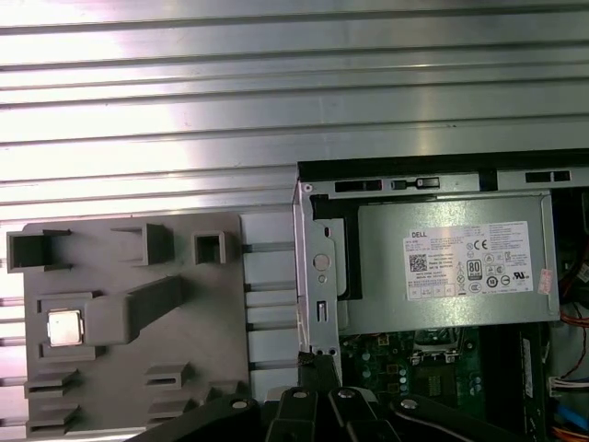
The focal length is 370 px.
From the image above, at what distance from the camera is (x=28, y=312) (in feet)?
1.175

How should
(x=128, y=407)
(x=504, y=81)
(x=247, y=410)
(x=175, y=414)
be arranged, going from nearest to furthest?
(x=247, y=410)
(x=175, y=414)
(x=128, y=407)
(x=504, y=81)

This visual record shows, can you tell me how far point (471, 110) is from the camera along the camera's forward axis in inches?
15.10

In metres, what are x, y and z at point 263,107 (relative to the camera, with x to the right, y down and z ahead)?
(-0.033, -0.123, 0.379)

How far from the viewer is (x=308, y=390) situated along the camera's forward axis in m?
0.112

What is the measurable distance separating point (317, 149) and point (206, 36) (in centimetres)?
16.7

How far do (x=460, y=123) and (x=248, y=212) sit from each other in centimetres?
24.2

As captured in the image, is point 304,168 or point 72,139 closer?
point 304,168

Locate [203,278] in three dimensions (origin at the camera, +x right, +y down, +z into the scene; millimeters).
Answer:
(-91, 53, 365)

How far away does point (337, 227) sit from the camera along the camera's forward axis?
20.3 centimetres

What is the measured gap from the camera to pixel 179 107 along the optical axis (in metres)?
0.377

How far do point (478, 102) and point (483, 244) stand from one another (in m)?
0.233

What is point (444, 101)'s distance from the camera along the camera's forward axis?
0.383 m

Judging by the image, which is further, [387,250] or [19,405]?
[19,405]

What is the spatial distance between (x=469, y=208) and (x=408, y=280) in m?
0.057

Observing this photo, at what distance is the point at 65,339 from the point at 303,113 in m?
0.323

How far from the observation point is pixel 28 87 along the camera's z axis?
0.375m

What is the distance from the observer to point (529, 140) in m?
0.383

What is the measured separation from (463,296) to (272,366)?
0.221m

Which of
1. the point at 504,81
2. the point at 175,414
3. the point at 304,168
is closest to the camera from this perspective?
the point at 304,168

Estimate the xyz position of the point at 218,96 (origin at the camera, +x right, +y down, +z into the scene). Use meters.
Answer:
(-0.080, -0.135, 0.378)

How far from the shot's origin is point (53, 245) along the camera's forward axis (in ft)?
1.191

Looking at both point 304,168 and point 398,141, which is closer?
point 304,168
